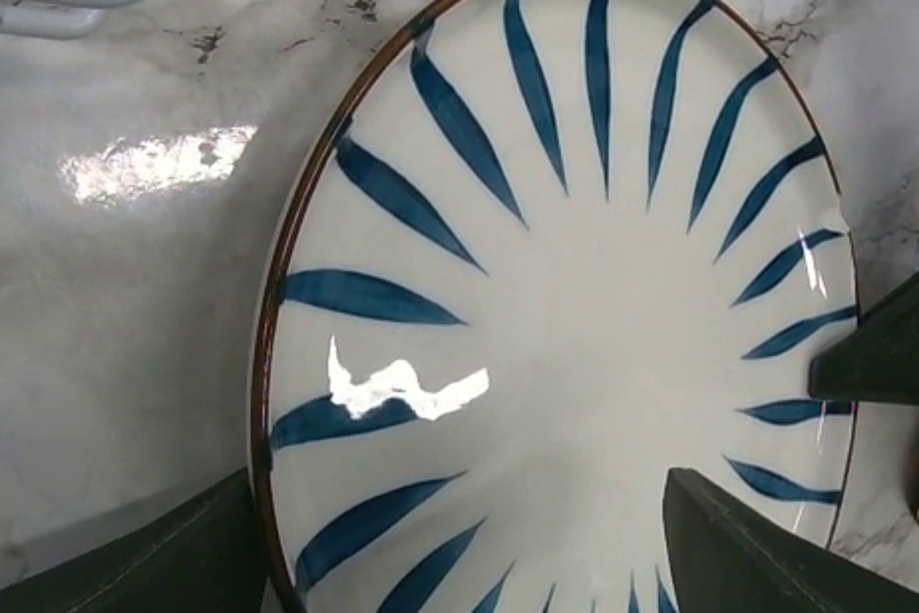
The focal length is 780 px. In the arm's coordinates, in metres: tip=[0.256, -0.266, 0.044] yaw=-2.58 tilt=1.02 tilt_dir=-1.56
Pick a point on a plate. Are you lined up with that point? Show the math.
Plate: pixel (561, 281)
Where the gripper would land if lowered vertically: (409, 475)
Gap right in the image ≈ 0.043 m
Gap up in the image ≈ 0.042 m
Image right, in the arm's axes = (cos(yaw), sin(yaw)) = (cos(-2.58), sin(-2.58)) = (-0.846, -0.533)
Image up, in the arm's axes = (-sin(yaw), cos(yaw)) = (0.533, -0.846)
Move = gap right × image right + gap up × image up = 0.043 × (-0.846, -0.533) + 0.042 × (0.533, -0.846) = (-0.014, -0.058) m
Target = tip + move = (0.256, -0.266) + (-0.014, -0.058) = (0.242, -0.324) m
Length of the move = √((-0.014)² + (-0.058)²) = 0.060 m
Lined up (within 0.02 m)? 0.060 ≥ 0.02, so no
